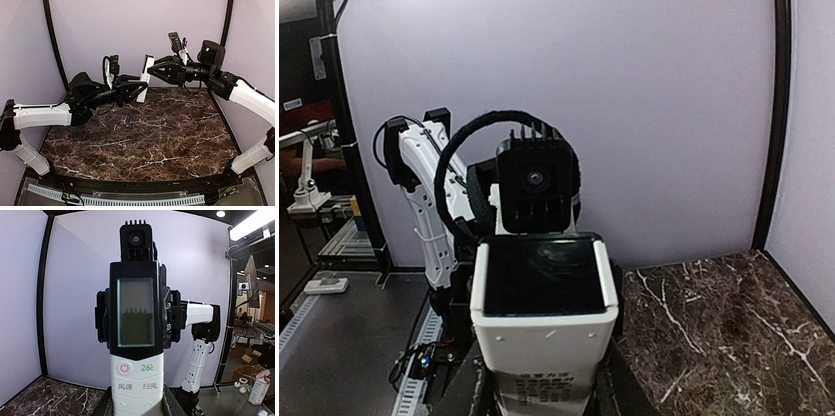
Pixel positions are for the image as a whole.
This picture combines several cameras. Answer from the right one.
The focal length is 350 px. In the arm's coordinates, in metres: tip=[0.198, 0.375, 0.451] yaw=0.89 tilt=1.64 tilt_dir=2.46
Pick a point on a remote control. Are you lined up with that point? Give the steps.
Remote control: at (544, 325)
Spot straight below the gripper: (542, 350)
Gap right in the picture: about 0.002 m
Gap up in the picture: about -0.017 m, after correcting for the viewing angle (in raw pixels, the point is above the landing spot)
Picture right, in the arm's axes = (cos(yaw), sin(yaw)) = (cos(0.89), sin(0.89)) = (0.629, 0.777)
Picture up, in the arm's axes = (-sin(yaw), cos(yaw)) = (-0.777, 0.629)
Move = gap right * picture right + gap up * picture up = 0.002 * (0.629, 0.777) + (-0.017) * (-0.777, 0.629) = (0.014, -0.009) m
New position = tip + move = (0.198, 0.375) + (0.014, -0.009) = (0.212, 0.366) m
Distance to move = sqrt(0.014^2 + (-0.009)^2) = 0.017 m
Lined up (within 0.02 m)? 0.017 < 0.02, so yes
